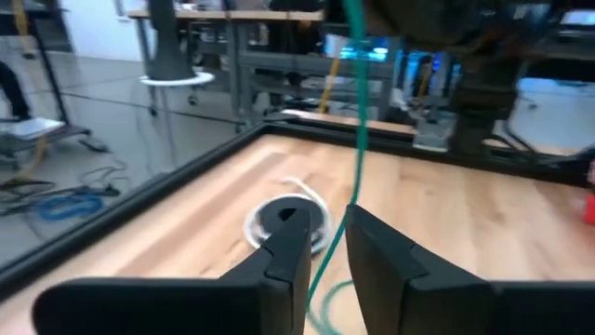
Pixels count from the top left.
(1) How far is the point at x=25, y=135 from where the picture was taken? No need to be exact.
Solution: 209 centimetres.
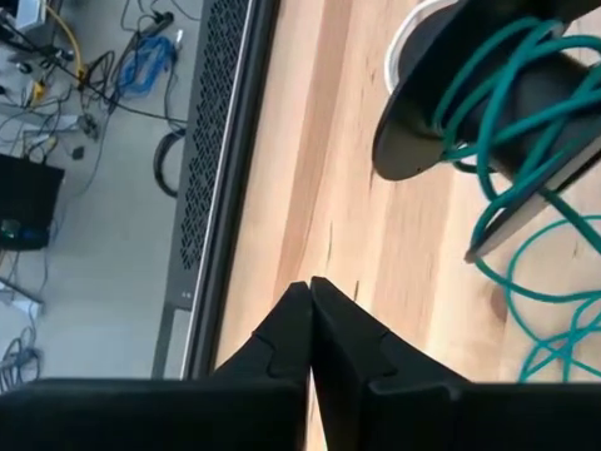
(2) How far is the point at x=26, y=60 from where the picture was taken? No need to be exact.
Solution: 248 centimetres.
